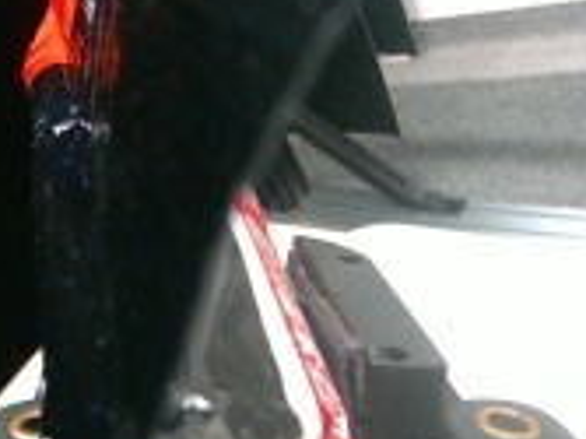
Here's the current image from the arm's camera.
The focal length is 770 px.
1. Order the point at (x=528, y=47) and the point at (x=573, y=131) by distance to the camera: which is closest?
the point at (x=573, y=131)
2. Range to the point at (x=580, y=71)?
156 centimetres
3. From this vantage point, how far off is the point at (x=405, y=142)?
160 centimetres
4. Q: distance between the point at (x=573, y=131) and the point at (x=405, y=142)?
31 centimetres
